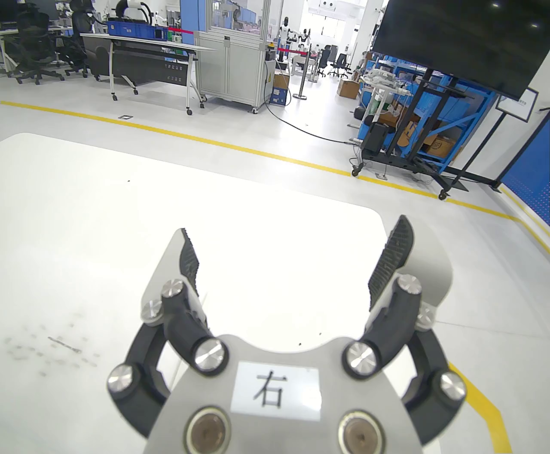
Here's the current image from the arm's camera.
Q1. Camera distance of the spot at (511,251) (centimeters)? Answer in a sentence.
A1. Seen from the camera, the spot at (511,251) lies at a depth of 163.0 cm.

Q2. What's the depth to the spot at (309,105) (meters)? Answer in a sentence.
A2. The estimated depth of the spot at (309,105) from the camera is 3.947 m.

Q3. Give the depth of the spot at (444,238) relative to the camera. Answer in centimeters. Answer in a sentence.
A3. The spot at (444,238) lies at roughly 159.4 cm from the camera.

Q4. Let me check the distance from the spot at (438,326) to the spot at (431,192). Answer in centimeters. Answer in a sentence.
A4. The actual distance between the spot at (438,326) and the spot at (431,192) is close to 155.9 cm.

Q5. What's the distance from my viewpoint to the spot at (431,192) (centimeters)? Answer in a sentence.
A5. The distance between the lens and the spot at (431,192) is 214.5 cm.

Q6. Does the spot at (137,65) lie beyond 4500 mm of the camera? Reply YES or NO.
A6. NO

